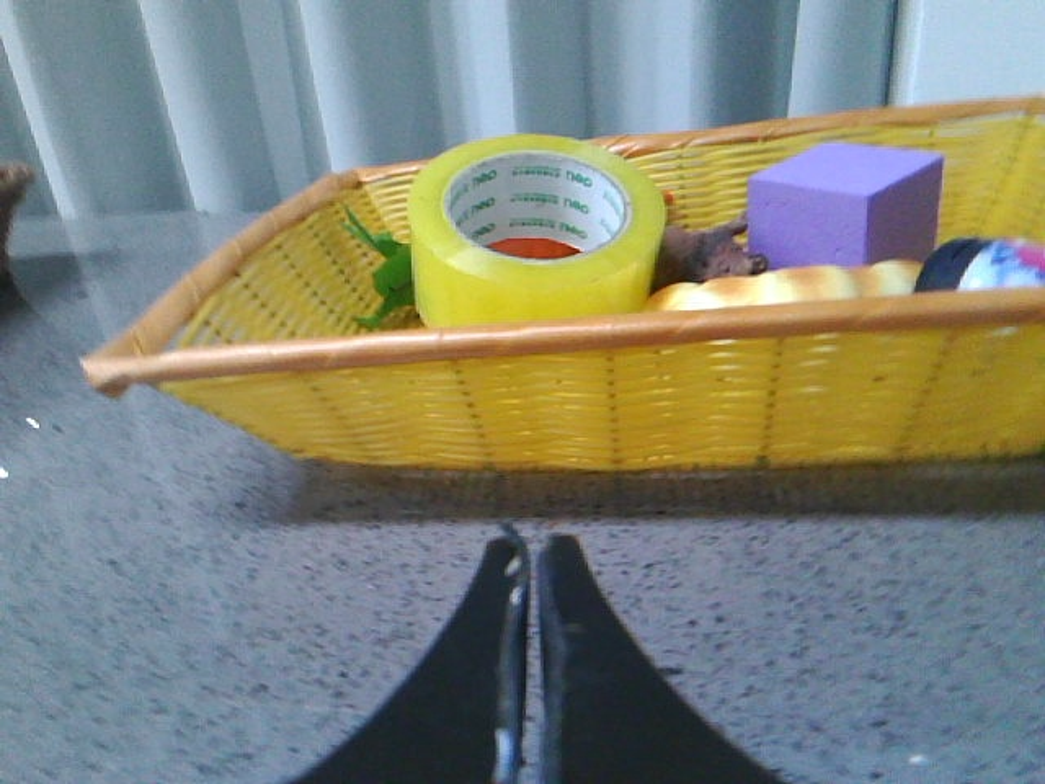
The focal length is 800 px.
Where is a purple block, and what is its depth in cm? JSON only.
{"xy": [844, 200], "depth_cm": 35.2}
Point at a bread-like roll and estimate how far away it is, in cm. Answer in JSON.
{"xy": [784, 289], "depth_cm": 30.1}
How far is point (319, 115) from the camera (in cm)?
66.6
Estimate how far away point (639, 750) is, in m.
0.065
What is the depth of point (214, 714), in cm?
21.3
